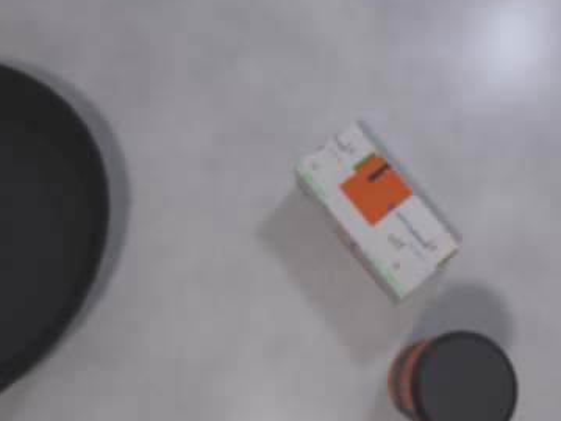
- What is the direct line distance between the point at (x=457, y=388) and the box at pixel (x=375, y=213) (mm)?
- Around 142 mm
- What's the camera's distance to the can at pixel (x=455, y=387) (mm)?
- Around 298 mm
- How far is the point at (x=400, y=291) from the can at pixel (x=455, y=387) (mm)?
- Around 105 mm
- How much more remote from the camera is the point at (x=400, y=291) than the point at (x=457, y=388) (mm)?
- Around 100 mm
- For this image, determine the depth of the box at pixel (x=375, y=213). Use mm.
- Around 411 mm
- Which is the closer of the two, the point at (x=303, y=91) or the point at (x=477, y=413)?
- The point at (x=477, y=413)
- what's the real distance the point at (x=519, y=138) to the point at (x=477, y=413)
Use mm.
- Around 244 mm
